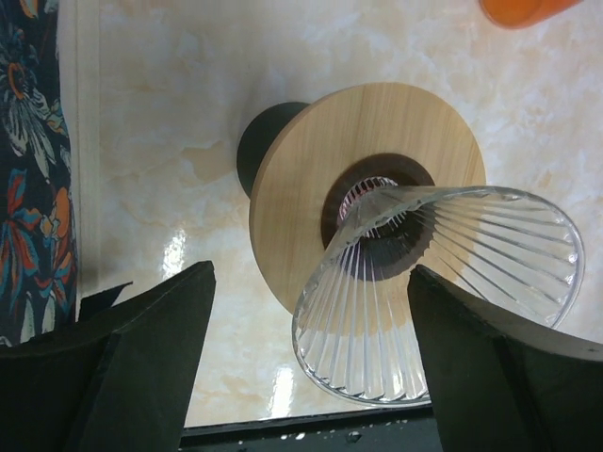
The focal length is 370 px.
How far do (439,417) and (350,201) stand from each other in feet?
0.289

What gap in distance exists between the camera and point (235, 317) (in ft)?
1.048

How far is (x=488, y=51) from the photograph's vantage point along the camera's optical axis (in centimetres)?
32.6

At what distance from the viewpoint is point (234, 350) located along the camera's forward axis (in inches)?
12.93

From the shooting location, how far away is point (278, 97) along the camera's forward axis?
0.279m

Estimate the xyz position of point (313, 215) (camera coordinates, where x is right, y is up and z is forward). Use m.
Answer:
(0.003, 0.005, 0.157)

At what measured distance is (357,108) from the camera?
15.0cm

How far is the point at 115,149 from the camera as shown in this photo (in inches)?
9.97

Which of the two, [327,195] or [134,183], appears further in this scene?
[134,183]

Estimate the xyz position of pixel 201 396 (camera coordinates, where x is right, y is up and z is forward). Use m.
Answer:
(-0.095, -0.154, 0.331)

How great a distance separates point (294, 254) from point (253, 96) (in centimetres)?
16.1

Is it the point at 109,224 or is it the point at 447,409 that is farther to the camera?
the point at 109,224

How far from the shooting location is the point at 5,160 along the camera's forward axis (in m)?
0.134

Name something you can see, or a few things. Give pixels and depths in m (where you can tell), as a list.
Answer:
- flowered tote bag (28,170): 0.152 m
- glass dripper (452,272)

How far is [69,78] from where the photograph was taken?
8.77 inches

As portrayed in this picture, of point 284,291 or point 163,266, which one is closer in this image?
point 284,291

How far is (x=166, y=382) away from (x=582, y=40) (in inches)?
18.04

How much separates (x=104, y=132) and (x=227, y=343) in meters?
0.196
